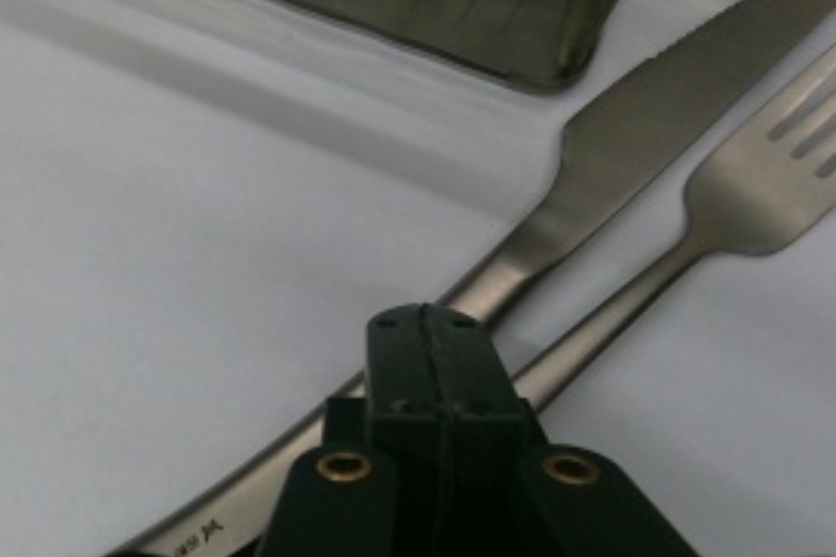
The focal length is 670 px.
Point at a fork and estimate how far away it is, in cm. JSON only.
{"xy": [809, 148], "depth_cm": 13.2}
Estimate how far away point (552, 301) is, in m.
0.12
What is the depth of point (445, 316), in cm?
10.1
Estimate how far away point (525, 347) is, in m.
0.12
